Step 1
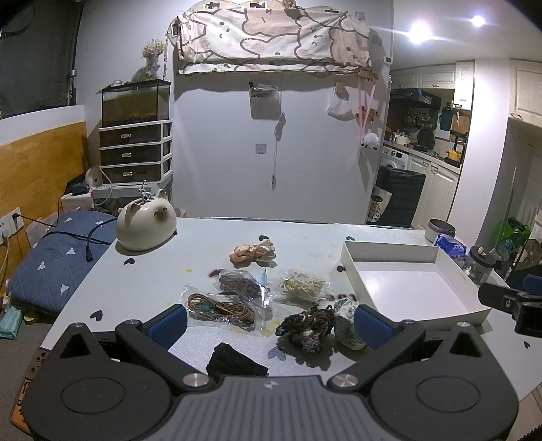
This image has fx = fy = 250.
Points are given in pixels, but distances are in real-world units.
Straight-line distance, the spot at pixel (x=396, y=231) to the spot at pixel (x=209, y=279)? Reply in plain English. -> About 63.7 cm, straight-line.
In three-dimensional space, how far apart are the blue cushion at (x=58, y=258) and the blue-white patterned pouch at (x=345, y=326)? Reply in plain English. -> 90.1 cm
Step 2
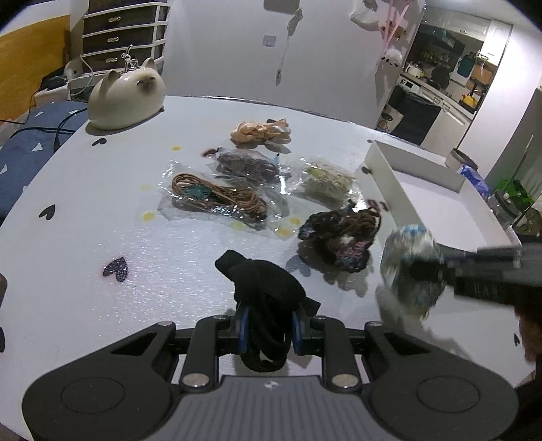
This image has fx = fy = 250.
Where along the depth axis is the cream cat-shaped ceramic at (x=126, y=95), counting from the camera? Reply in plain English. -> Depth: 34.5 cm.
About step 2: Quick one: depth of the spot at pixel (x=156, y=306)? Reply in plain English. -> Roughly 21.1 cm.
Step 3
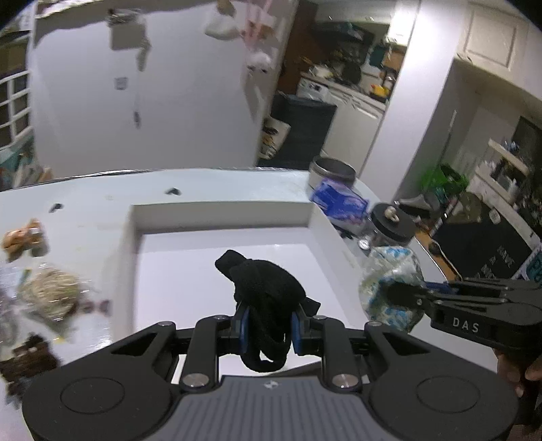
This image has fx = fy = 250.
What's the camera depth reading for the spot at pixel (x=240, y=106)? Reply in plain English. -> About 101.1 cm from the camera.
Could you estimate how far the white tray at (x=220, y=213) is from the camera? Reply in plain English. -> The depth is 40.4 cm.
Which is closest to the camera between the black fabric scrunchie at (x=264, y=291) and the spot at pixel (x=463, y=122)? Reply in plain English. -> Closer: the black fabric scrunchie at (x=264, y=291)
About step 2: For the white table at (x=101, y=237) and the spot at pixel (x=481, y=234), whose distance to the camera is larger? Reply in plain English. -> Probably the spot at pixel (x=481, y=234).
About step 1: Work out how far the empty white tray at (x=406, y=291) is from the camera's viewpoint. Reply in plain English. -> Approximately 51.2 cm.
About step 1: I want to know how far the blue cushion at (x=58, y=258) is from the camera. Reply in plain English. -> It's roughly 64.8 cm from the lens.
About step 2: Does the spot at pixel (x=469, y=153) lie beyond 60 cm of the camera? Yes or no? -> yes
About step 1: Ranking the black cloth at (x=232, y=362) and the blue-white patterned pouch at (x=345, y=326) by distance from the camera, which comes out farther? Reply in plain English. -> The blue-white patterned pouch is further.
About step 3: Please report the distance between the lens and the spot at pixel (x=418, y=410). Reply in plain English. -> Around 4.1 cm.
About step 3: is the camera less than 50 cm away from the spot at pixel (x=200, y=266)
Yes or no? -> yes
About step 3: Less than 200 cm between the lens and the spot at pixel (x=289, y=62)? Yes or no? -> no
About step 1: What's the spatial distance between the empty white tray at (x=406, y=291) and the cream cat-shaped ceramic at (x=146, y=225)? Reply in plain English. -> Just about 63.1 cm.
